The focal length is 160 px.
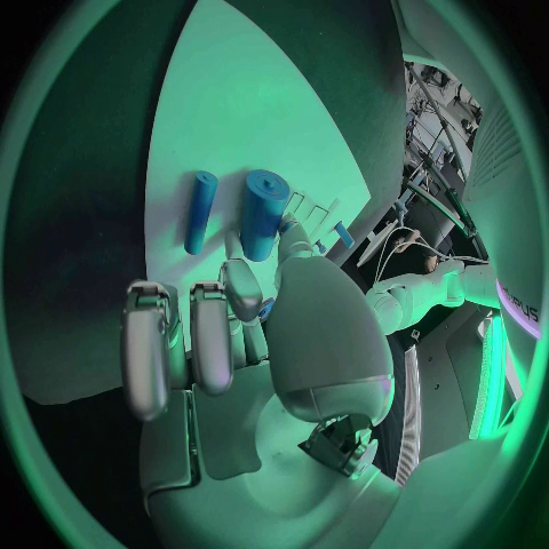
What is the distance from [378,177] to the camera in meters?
0.256

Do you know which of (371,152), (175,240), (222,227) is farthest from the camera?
(371,152)

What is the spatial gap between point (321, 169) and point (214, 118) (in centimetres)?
12.1

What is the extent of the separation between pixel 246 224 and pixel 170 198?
56 mm

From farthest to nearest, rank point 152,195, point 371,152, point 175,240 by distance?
point 371,152 > point 175,240 > point 152,195

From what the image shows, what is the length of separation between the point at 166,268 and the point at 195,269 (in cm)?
3.0

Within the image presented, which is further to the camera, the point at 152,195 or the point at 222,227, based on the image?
the point at 222,227

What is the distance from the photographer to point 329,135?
0.394 feet

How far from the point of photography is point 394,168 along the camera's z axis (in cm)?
27.3

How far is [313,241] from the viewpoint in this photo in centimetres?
25.4

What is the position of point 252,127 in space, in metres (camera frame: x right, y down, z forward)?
(-0.012, -0.075, 0.082)

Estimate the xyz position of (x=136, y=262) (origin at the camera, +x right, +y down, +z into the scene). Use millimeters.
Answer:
(-105, -7, 95)

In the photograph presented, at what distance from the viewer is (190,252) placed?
0.352 ft

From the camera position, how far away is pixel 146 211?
0.076m

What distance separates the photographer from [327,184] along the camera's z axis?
0.172 metres

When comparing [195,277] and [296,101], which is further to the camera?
[195,277]

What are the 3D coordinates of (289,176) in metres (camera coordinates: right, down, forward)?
(0.018, -0.071, 0.132)

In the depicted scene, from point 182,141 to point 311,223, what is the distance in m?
0.154

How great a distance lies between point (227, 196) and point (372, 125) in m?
0.197

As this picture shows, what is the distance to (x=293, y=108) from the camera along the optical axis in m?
0.086

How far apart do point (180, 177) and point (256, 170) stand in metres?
0.054

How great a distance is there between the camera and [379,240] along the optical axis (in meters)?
1.296

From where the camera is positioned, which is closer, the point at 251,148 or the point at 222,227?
the point at 251,148
